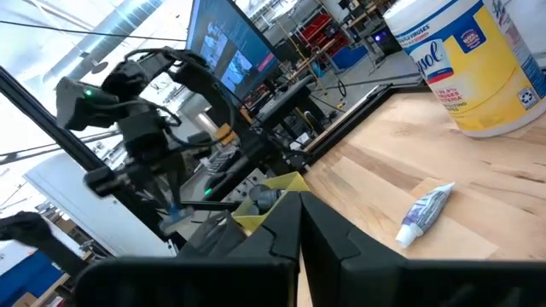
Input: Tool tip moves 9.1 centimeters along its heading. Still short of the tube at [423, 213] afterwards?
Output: Yes
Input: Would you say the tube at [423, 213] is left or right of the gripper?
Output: Right
